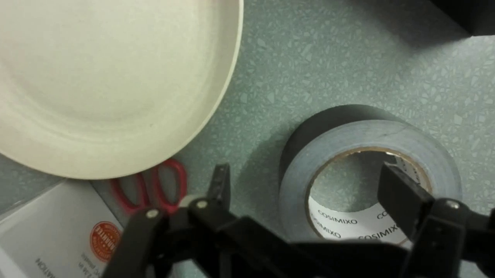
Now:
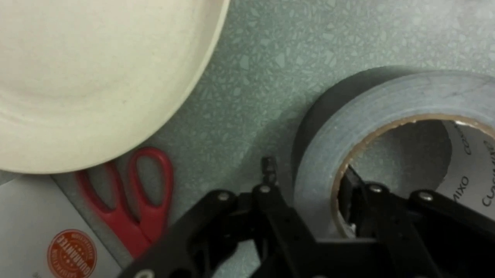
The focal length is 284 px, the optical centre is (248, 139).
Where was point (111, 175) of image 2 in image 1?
[137, 180]
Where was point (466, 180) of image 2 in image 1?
hidden
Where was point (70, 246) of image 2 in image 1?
[104, 234]
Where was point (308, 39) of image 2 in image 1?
[291, 83]
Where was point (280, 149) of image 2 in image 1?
[269, 162]
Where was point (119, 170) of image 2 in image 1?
[143, 177]
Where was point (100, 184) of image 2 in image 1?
[127, 186]
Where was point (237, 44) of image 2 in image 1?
[239, 85]
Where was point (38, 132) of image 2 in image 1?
[82, 146]
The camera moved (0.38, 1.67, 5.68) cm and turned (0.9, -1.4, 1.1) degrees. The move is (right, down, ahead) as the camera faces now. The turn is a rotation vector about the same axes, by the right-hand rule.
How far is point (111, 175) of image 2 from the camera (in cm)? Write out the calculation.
Match in image 1: (137, 180)
Lens distortion: small
Without the rotation = (137, 180) rotated by (-0.9, 1.4, -1.1) degrees = (146, 186)
Parallax in x = 146 - 111 = 35 px
Pixels from centre = 146 - 248 = -102 px
Depth = (focal length · move right - pixels from centre · move ahead) / parallax = (284 · 0.38 - (-102) · 5.68) / 35 = (107.92 - (-579.36)) / 35 = 687.28 / 35 = 19.6 cm
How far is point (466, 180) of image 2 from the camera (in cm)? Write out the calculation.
Match in image 1: hidden, so can't triangulate
Estimated depth ≈ 15.9 cm
